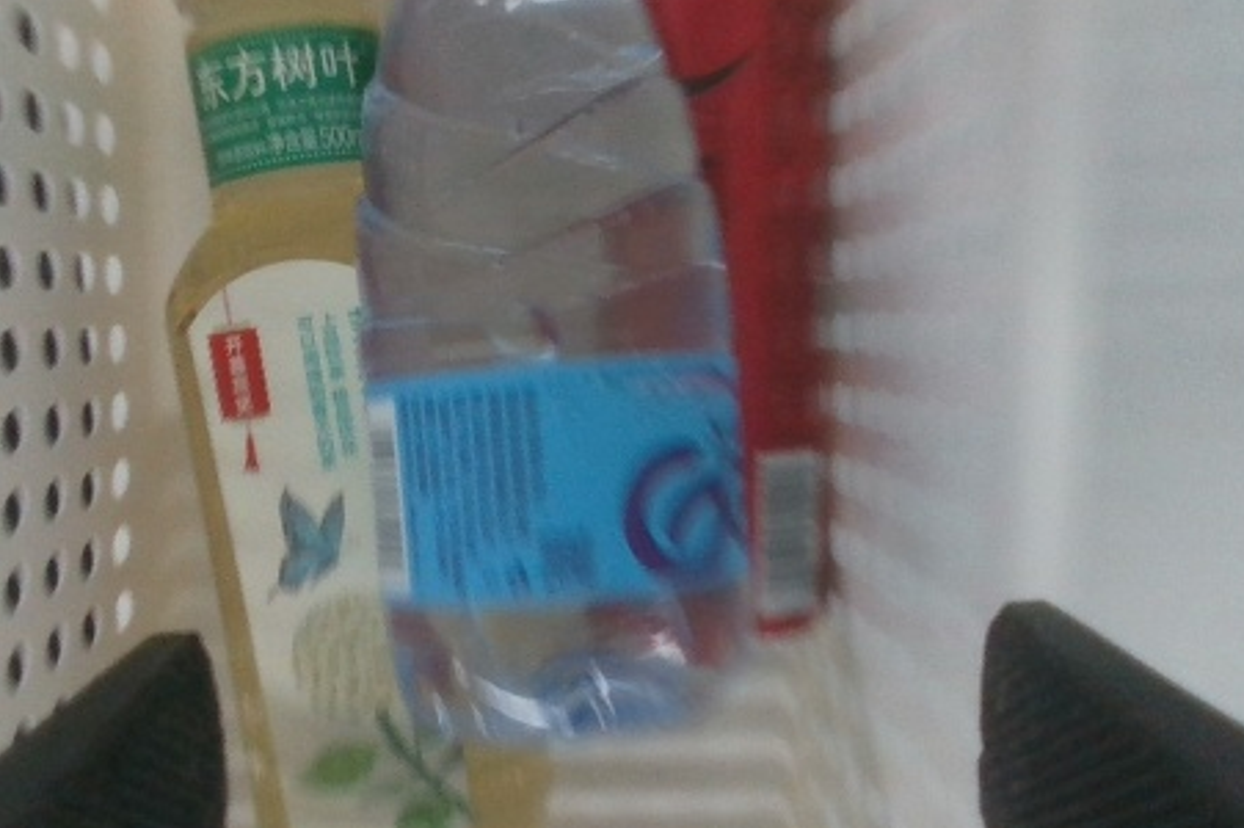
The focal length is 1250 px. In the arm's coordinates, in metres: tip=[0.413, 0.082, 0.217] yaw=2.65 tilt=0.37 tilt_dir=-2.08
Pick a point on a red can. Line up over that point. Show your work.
Red can: at (751, 230)
Where the gripper would land: (598, 581)
Error right in the picture: about 0.033 m
Error up in the picture: about 0.062 m
Picture right, in the arm's axes = (cos(yaw), sin(yaw)) = (cos(2.65), sin(2.65)) = (-0.882, 0.472)
Picture up, in the arm's axes = (-sin(yaw), cos(yaw)) = (-0.472, -0.882)
Move = error right * picture right + error up * picture up = 0.033 * (-0.882, 0.472) + 0.062 * (-0.472, -0.882) = (-0.058, -0.039) m
New position = tip + move = (0.413, 0.082) + (-0.058, -0.039) = (0.355, 0.043) m
Distance to move = sqrt((-0.058)^2 + (-0.039)^2) = 0.070 m
Lined up before the move (within 0.02 m)? 0.070 >= 0.02, so no
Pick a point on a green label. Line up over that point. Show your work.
Green label: at (285, 103)
Where the gripper would land: (598, 581)
Error right in the picture: about -0.059 m
Error up in the picture: about 0.092 m
Picture right, in the arm's axes = (cos(yaw), sin(yaw)) = (cos(2.65), sin(2.65)) = (-0.882, 0.472)
Picture up, in the arm's axes = (-sin(yaw), cos(yaw)) = (-0.472, -0.882)
Move = error right * picture right + error up * picture up = -0.059 * (-0.882, 0.472) + 0.092 * (-0.472, -0.882) = (0.009, -0.109) m
New position = tip + move = (0.413, 0.082) + (0.009, -0.109) = (0.422, -0.027) m
Distance to move = sqrt(0.009^2 + (-0.109)^2) = 0.109 m
Lined up before the move (within 0.02 m)? 0.109 >= 0.02, so no
